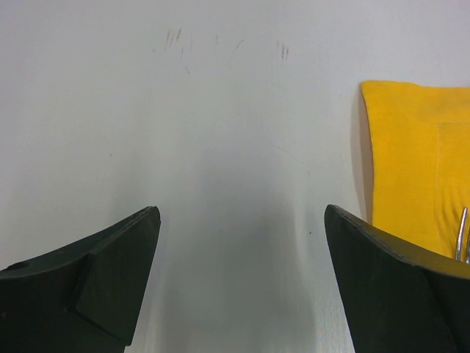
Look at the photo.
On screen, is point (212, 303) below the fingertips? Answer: yes
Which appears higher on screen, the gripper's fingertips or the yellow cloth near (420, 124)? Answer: the yellow cloth near (420, 124)
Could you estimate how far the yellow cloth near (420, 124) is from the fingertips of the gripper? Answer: ~5.9 inches
